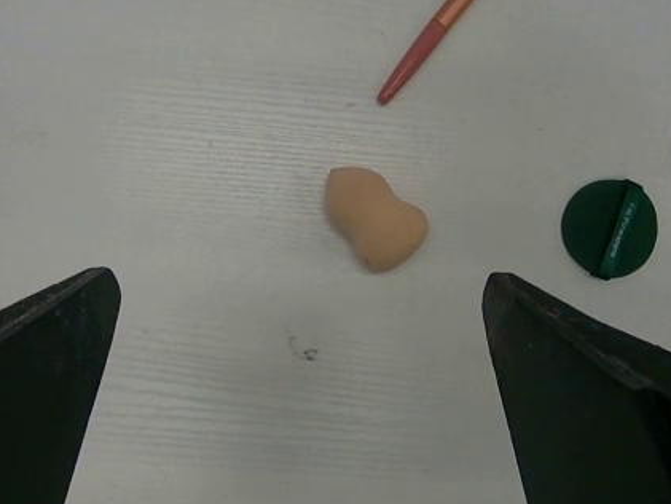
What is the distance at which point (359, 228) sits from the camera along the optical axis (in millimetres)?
295

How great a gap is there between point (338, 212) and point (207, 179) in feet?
0.23

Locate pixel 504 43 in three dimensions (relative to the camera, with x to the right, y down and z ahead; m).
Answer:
(0.089, -0.110, 0.324)

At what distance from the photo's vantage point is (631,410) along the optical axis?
82 millimetres

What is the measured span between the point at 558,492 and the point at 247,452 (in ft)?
0.78

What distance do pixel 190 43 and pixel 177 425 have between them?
194 mm

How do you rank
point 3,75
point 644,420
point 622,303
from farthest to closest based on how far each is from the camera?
1. point 622,303
2. point 3,75
3. point 644,420

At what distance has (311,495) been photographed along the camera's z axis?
0.32m

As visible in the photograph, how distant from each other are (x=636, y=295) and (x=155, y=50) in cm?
28.3

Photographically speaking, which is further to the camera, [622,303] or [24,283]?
[622,303]

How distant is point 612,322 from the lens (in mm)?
333

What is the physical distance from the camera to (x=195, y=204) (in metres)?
0.32

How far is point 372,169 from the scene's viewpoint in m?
0.32

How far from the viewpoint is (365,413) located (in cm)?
32.5

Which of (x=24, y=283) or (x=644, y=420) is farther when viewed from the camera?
(x=24, y=283)

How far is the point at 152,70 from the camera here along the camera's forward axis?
0.31 metres

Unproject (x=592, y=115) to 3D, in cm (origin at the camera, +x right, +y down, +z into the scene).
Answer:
(13.6, -7.3, 32.9)

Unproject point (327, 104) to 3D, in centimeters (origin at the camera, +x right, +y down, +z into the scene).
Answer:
(-0.4, -7.6, 31.9)

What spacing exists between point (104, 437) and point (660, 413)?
295 mm

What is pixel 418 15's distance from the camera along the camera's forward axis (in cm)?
32.1

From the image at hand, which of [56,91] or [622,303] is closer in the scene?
[56,91]

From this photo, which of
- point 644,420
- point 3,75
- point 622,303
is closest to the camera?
point 644,420

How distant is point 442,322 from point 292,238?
89mm
